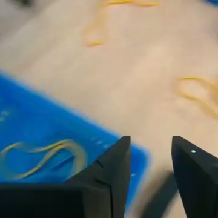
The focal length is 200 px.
Input: How far left/right must the TCP travel to sit in line with the blue basket at column 4, row 145?
Output: 5.5 in to the left
Input: What's the image-vertical offset of the blue basket at column 4, row 145 from the gripper's line in the wrist camera?
Output: 1.7 in down
Input: If the end effector travels 1 in straight along where it's pointed, does it stop short of the blue basket at column 4, row 145? (Y/N)
Output: Y
